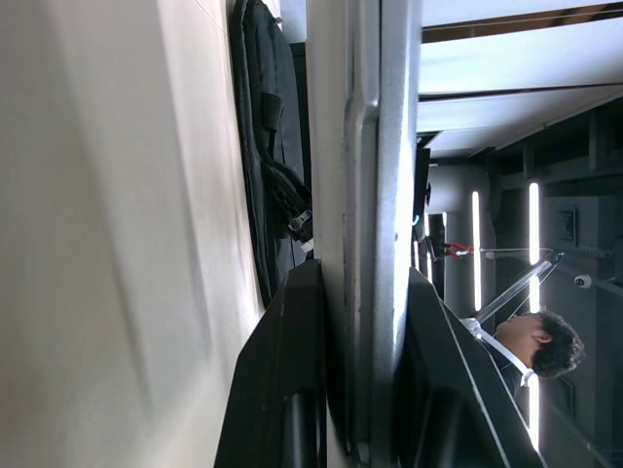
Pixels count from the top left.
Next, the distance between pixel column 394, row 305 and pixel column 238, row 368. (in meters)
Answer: 0.027 meters
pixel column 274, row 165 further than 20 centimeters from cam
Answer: yes
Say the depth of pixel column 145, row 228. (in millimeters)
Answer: 169 millimeters
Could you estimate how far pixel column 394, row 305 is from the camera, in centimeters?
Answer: 6.0 centimeters
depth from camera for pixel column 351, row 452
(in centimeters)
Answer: 6.7 centimeters
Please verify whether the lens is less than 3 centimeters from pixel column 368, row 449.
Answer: no
